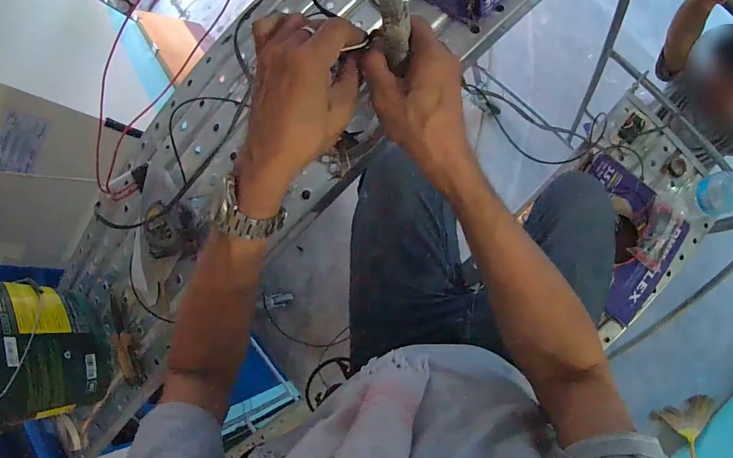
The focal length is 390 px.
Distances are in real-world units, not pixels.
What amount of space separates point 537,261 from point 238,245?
0.256m

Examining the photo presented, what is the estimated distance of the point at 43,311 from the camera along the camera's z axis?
0.502m

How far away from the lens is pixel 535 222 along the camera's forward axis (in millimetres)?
591

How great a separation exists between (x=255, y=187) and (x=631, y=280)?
71.0cm

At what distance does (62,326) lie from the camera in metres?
0.534

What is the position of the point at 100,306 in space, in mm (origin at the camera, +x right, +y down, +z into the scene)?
(-539, 166, 636)

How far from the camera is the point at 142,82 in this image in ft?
6.284

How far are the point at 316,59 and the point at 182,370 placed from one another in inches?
12.34

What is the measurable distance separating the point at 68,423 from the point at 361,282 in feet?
2.849

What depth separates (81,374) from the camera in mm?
543

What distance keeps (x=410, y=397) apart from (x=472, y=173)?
0.205 m

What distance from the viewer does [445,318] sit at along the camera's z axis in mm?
538

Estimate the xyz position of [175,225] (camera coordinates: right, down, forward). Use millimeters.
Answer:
(-286, -2, 527)

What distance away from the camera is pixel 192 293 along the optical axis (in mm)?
333

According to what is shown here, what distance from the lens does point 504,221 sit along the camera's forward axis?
309mm

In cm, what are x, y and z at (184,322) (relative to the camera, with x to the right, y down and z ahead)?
(-17.6, 9.3, 33.8)

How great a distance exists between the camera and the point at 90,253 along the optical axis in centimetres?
66.5

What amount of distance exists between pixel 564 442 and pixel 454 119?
0.293 m
